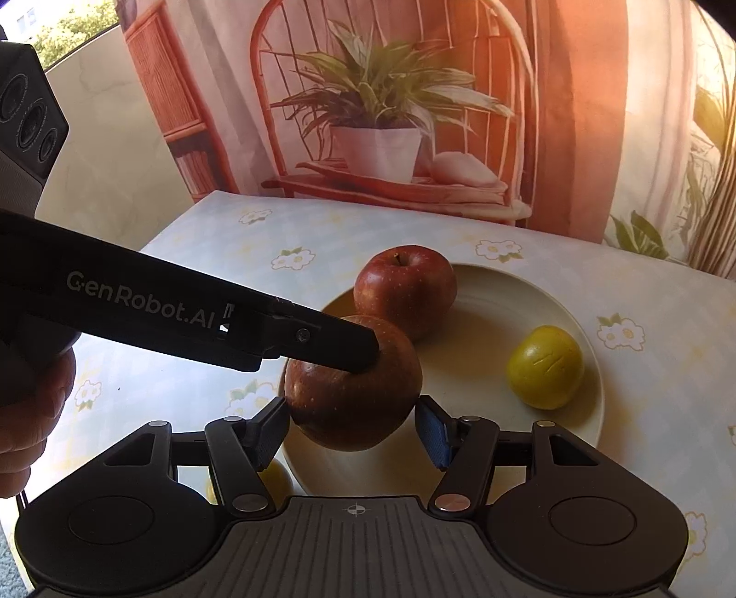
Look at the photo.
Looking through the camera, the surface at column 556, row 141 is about 12.4 in away.
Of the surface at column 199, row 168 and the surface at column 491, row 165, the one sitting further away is the surface at column 199, row 168.
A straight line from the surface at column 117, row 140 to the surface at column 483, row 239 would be 38.7 in long.
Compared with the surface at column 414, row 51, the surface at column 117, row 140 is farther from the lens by 15.8 in.
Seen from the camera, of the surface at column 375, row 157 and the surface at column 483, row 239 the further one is the surface at column 375, row 157.
